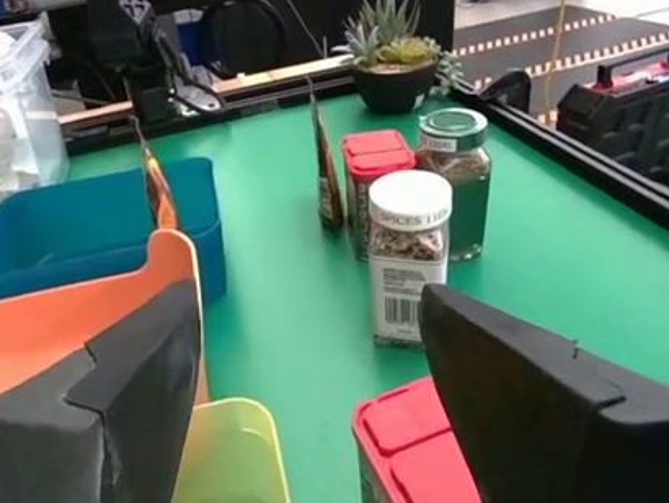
### Lateral offset direction of the blue tray at pixel (67,232) relative to the TCP: left or right?
Left.

### Lateral offset direction of the jar at pixel (412,198) relative to the TCP: left or right?
Right.

### How much further along its pointing direction must the tool tip go to reach the level of the blue tray at pixel (67,232)? Roughly is fine. Don't use digits.
Three hundred forty-eight millimetres.

### Determine if the end effector, advanced 100 millimetres along its pointing direction, would still be short of the jar at pixel (412,198). Yes or no?
Yes.

